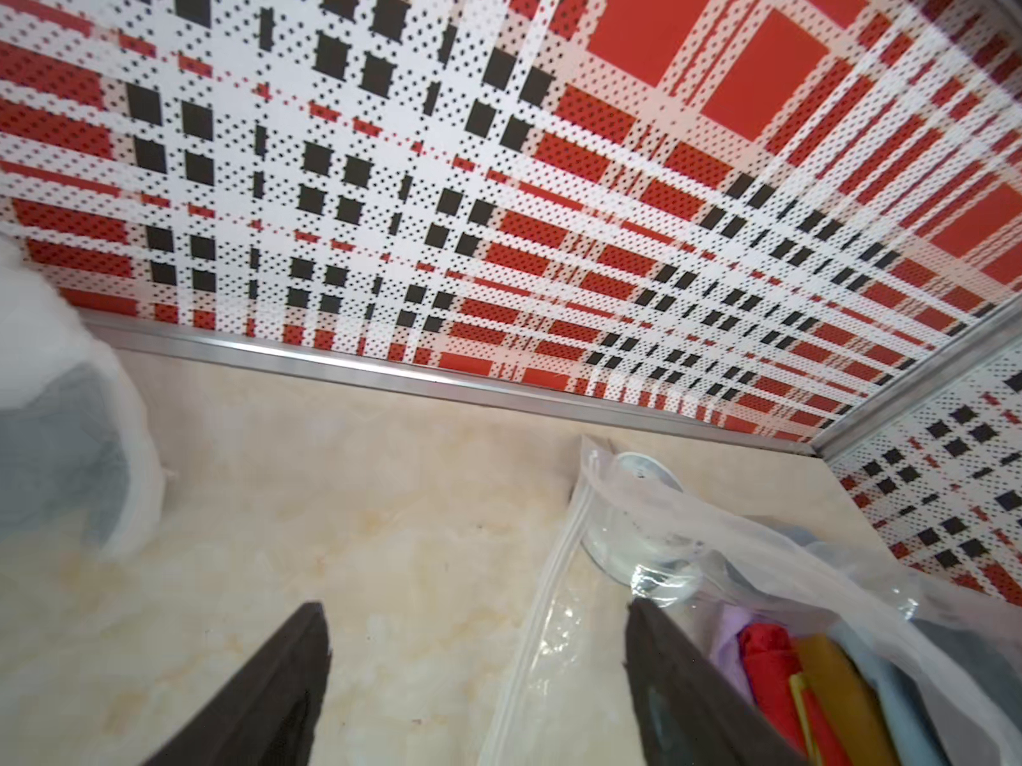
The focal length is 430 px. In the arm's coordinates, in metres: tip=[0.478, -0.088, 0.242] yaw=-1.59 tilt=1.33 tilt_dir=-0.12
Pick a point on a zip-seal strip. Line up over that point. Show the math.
Zip-seal strip: pixel (542, 597)
Where the gripper would land: below the picture
Offset right in the picture ~ 0.152 m
Offset up in the picture ~ 0.116 m
Picture right, in the arm's axes = (cos(yaw), sin(yaw)) = (cos(-1.59), sin(-1.59)) = (-0.019, -1.000)
Picture up, in the arm's axes = (-sin(yaw), cos(yaw)) = (1.000, -0.019)
Move = offset right * picture right + offset up * picture up = 0.152 * (-0.019, -1.000) + 0.116 * (1.000, -0.019) = (0.113, -0.154) m
Target = tip + move = (0.478, -0.088) + (0.113, -0.154) = (0.591, -0.242) m
Length of the move = sqrt(0.113**2 + (-0.154)**2) = 0.191 m
Lined up before moving (within 0.02 m)? 0.191 >= 0.02, so no
